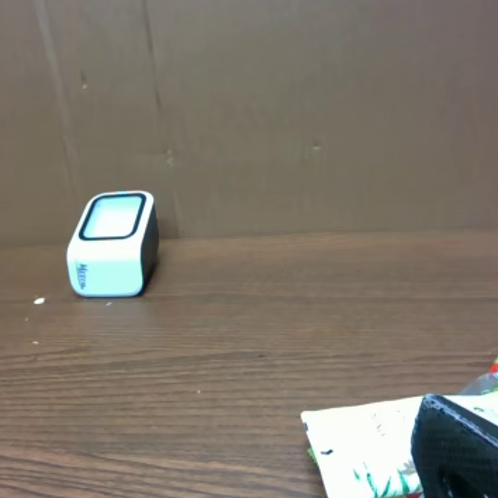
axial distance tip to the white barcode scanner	393 mm
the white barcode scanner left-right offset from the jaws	90 mm left
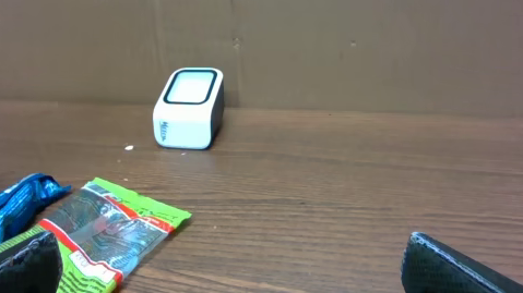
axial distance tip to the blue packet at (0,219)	207 mm
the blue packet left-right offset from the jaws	231 mm left
